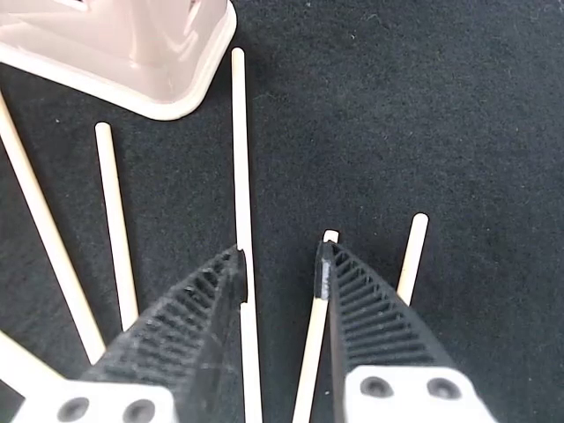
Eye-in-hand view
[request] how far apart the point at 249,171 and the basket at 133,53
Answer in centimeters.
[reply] 6.2 cm
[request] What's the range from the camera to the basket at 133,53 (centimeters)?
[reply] 13.6 cm
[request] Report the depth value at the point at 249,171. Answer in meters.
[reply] 0.170 m
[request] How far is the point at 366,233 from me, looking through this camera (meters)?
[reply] 0.167 m
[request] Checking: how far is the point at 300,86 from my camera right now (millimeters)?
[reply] 184 mm
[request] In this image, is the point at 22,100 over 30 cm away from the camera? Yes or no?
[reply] no
